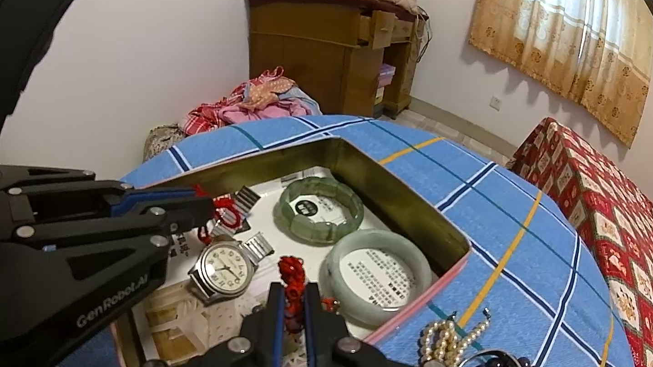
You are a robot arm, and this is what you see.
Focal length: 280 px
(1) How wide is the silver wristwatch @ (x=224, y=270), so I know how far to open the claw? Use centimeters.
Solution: 3.5cm wide.
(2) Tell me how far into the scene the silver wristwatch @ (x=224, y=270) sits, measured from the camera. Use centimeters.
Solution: The depth is 16.6cm.
